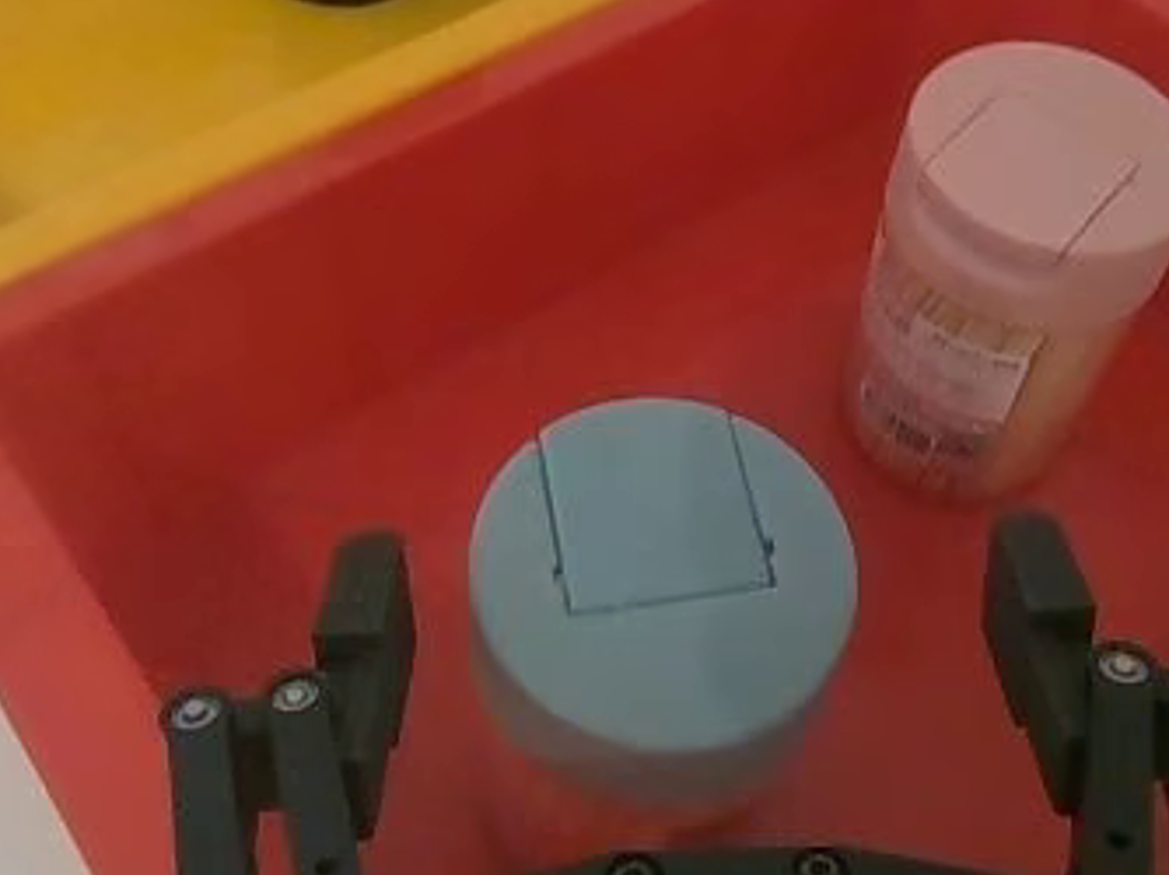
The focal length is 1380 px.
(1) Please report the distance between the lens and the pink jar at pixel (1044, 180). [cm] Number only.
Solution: 22.2
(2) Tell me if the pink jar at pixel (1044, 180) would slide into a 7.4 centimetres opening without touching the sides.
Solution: Yes
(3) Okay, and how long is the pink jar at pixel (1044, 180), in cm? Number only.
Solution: 8.8
